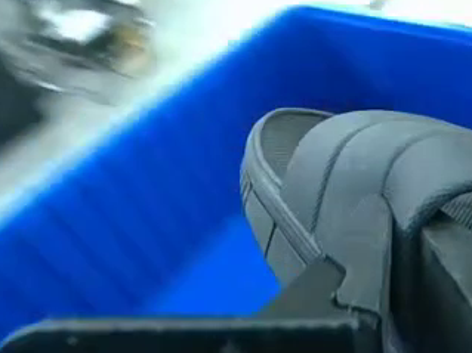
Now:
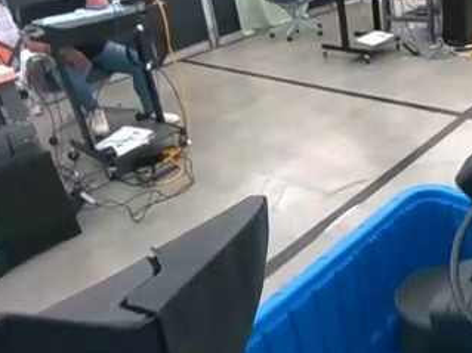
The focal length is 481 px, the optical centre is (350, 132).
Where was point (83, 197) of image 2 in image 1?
[45, 86]
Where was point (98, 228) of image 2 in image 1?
[66, 115]
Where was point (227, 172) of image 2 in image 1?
[191, 48]
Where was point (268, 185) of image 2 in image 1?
hidden
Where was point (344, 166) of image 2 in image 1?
hidden
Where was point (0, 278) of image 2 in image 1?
out of view
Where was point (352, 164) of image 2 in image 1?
hidden
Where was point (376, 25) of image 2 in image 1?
out of view
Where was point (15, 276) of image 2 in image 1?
out of view
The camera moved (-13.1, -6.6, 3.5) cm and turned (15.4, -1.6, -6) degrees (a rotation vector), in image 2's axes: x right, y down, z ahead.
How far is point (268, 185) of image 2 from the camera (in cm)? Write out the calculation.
Match in image 1: hidden, so can't triangulate
Depth ≈ 268.5 cm
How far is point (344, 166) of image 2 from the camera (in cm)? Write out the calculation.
Match in image 1: hidden, so can't triangulate
Depth ≈ 277.4 cm
